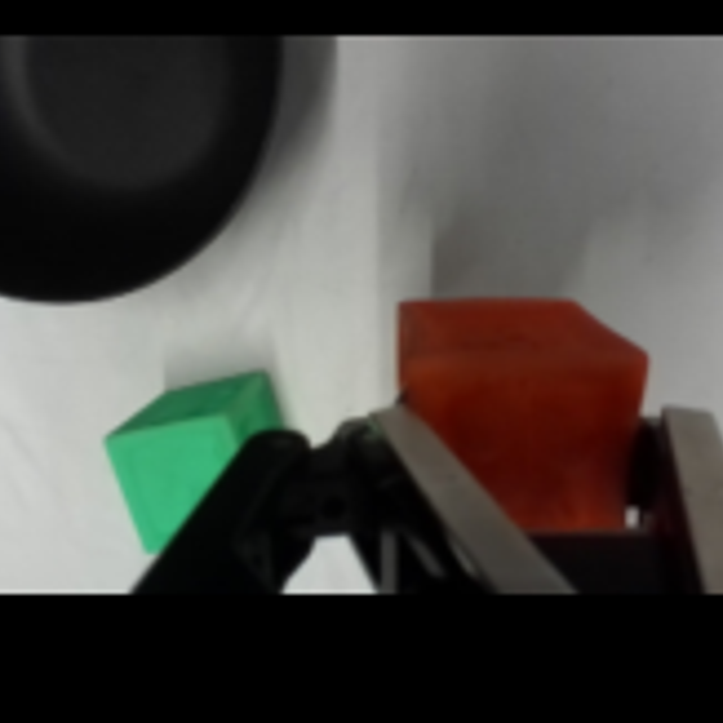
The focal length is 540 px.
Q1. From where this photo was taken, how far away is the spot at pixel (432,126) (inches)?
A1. 8.5 in.

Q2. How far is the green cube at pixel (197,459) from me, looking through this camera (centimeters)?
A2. 22.0 cm.

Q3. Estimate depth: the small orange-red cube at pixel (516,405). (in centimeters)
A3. 11.7 cm.

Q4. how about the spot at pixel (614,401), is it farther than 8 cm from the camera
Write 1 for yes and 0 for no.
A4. 1

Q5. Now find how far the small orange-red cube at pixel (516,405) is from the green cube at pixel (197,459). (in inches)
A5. 5.7 in.

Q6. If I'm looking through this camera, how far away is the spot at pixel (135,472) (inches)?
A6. 8.9 in.

